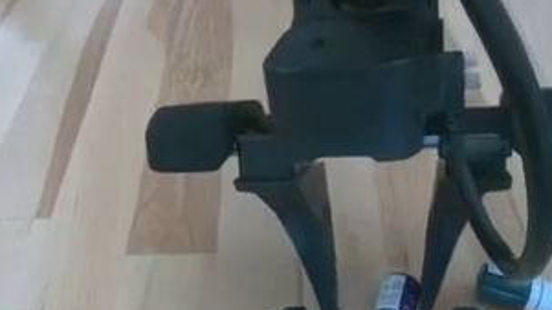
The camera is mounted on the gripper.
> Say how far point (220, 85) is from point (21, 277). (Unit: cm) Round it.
18 cm
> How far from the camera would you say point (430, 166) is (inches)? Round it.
14 in
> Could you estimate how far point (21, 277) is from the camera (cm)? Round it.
30 cm
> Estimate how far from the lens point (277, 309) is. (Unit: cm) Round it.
28 cm
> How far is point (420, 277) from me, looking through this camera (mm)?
290 mm
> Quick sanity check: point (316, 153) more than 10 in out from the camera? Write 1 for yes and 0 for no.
0
